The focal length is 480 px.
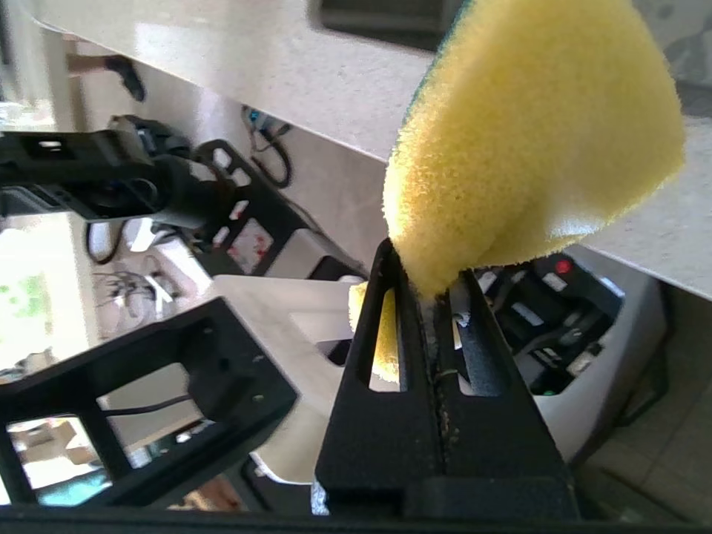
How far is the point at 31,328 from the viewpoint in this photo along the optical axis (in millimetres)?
1577

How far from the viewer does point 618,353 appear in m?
0.966

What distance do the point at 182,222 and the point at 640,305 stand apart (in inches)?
33.16

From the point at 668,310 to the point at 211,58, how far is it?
0.933 m

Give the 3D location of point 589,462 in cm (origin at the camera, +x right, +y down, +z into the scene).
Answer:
(65.4, 54.6, 130.2)

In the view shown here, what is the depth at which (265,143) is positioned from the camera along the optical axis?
207.4cm

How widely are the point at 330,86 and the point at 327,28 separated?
5.8 cm

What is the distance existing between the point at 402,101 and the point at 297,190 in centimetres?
159.1

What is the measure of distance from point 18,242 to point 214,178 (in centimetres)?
126.7

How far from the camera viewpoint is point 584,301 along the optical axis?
1040 mm

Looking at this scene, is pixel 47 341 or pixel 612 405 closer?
pixel 612 405

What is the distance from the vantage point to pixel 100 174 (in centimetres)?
51.4

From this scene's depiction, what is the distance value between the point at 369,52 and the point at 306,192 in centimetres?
153.3

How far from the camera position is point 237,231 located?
2.121 feet

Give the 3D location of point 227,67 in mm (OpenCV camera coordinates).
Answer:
(-155, -242, 584)

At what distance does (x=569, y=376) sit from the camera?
3.651ft

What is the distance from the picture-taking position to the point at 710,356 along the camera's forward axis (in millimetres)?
1081

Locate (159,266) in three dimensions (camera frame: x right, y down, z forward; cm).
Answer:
(-135.3, -0.1, 333.7)

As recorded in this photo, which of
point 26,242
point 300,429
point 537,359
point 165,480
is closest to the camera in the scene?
point 165,480

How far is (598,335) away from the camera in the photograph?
1.083m

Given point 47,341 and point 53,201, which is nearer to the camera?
point 53,201

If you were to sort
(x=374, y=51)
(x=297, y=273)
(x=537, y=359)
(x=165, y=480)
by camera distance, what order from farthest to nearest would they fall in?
(x=537, y=359) > (x=297, y=273) > (x=374, y=51) > (x=165, y=480)

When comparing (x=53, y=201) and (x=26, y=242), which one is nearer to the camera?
(x=53, y=201)
